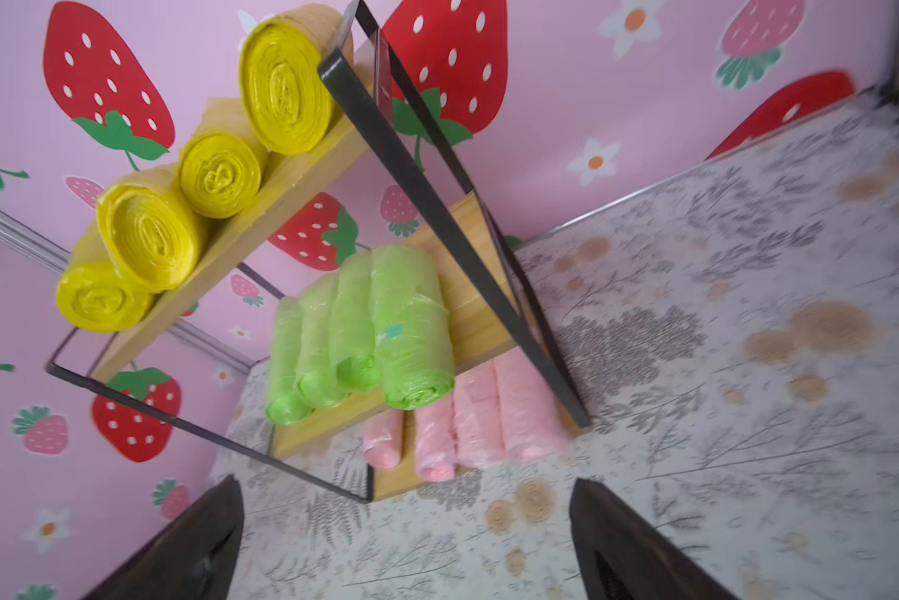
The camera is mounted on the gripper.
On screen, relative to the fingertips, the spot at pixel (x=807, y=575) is lower.
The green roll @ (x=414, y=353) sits 25 cm from the camera.
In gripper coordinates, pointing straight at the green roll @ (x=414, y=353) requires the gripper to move down.
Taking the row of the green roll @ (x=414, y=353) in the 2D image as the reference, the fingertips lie below it.
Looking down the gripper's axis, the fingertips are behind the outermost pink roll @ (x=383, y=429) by 27 cm.
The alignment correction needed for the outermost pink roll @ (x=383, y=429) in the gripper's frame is 3 cm to the left and 24 cm down.
